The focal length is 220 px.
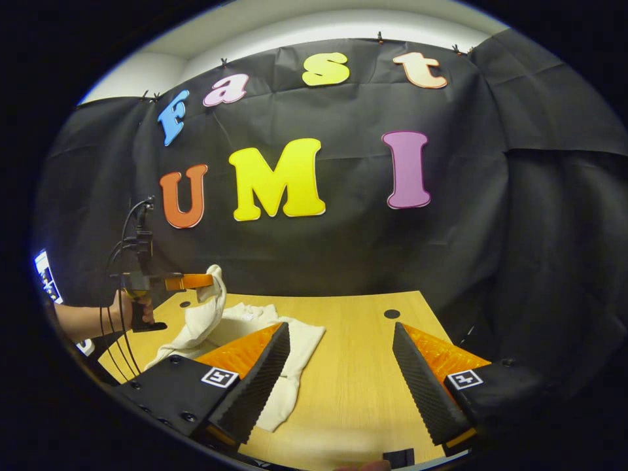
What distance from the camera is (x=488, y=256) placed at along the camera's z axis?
0.61 metres

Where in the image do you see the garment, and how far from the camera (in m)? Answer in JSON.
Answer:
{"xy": [289, 373], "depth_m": 0.386}

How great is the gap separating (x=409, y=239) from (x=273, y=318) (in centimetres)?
56.6

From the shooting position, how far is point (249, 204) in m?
0.77

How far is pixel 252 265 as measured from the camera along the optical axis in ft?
2.73

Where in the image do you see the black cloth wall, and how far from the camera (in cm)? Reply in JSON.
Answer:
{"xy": [341, 248], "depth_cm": 75.1}

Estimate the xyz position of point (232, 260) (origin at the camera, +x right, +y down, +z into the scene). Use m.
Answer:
(-0.350, 0.118, 0.842)

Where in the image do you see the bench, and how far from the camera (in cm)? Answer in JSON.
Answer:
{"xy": [354, 386], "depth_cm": 33.9}

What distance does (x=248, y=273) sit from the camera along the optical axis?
84.3cm

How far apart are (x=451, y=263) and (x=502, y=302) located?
0.31 metres

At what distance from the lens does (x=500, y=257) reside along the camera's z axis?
591 millimetres

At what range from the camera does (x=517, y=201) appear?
0.48m

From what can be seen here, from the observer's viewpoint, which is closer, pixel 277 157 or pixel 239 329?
pixel 239 329

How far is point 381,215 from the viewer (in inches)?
27.26

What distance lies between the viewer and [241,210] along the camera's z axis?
78.4cm

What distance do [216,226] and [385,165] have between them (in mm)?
712

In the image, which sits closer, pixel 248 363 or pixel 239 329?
pixel 248 363

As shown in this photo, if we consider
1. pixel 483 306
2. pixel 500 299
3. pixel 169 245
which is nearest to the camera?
pixel 500 299

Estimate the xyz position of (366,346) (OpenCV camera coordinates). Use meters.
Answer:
(0.130, 0.338, 0.476)

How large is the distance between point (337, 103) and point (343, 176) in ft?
1.11
